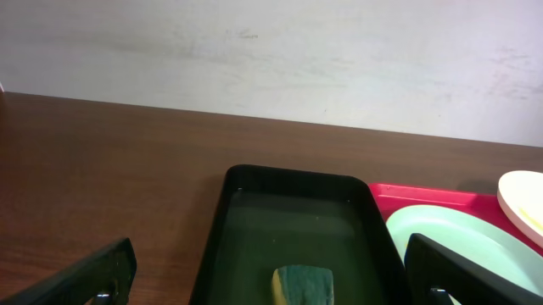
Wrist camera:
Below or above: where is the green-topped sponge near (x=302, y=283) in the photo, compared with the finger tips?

In the photo, the green-topped sponge near (x=302, y=283) is below the finger tips.

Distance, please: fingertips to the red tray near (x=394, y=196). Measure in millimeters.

I estimate 369 mm.

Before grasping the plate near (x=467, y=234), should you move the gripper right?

Yes

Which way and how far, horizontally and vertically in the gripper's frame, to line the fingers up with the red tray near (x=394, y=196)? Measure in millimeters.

Move the gripper 184 mm to the right and 168 mm down.

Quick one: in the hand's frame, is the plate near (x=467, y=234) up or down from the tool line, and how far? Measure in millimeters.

In the tool frame, the vertical correction needed to align with the plate near (x=467, y=234) is 178 mm down.

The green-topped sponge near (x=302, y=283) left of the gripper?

No

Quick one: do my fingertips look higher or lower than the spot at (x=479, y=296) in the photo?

In the photo, the fingertips appear higher than the spot at (x=479, y=296).

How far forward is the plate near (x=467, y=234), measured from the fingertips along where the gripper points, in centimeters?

Approx. 20.1 cm.

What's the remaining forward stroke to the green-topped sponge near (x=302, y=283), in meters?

Around 0.096 m to go.

